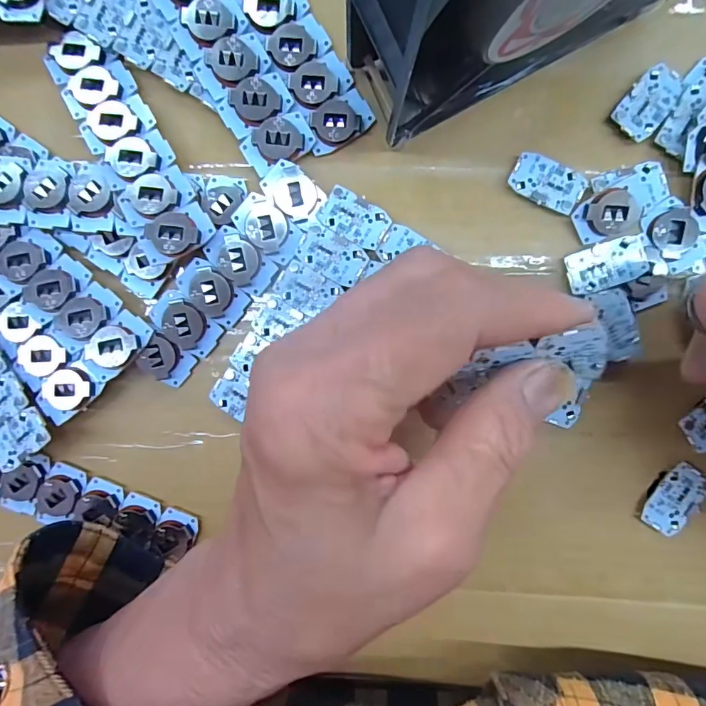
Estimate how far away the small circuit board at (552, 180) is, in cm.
18.5
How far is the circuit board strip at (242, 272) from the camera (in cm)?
18.7
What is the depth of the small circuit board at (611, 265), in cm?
18.1
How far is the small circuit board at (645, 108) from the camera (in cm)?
18.1
